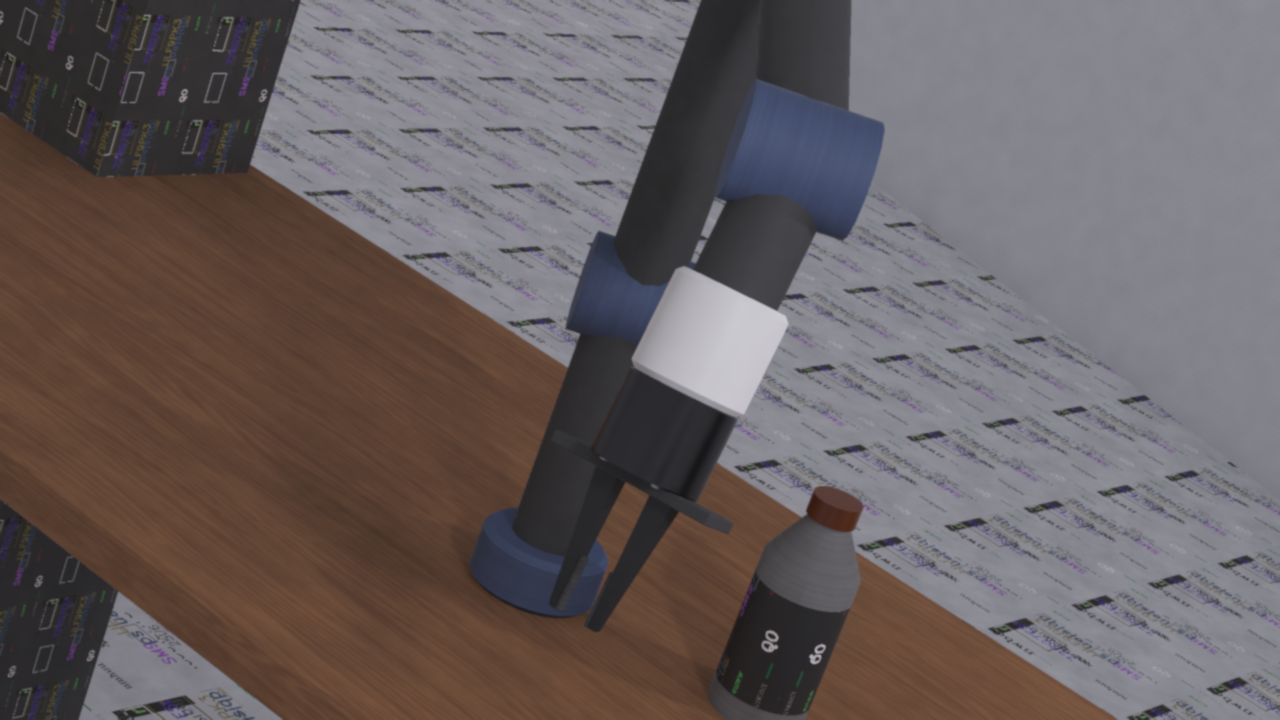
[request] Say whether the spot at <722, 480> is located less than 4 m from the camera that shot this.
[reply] yes
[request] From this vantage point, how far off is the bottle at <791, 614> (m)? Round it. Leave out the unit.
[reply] 1.6
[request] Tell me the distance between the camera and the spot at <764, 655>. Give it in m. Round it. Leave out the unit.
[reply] 1.7
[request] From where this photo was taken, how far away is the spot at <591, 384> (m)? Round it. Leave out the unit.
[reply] 1.7
